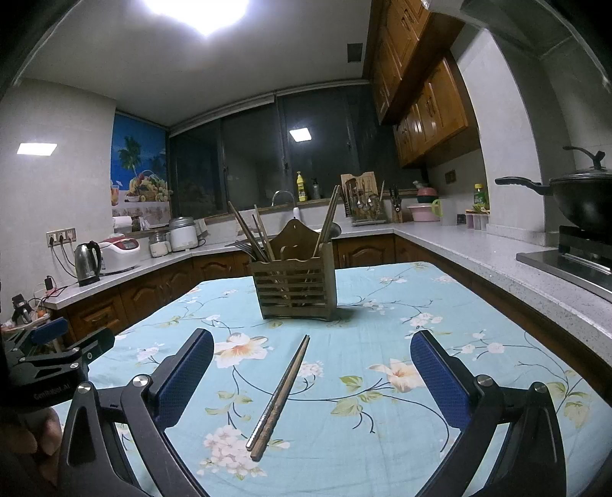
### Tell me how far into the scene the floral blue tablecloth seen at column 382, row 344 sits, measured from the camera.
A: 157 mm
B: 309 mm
B

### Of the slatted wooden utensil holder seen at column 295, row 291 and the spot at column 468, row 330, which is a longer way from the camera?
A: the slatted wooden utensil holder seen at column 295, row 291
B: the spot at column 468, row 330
A

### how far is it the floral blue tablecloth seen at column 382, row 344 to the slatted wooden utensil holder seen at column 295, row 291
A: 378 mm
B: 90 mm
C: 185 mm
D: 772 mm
C

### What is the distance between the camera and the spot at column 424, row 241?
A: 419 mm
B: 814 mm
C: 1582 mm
B

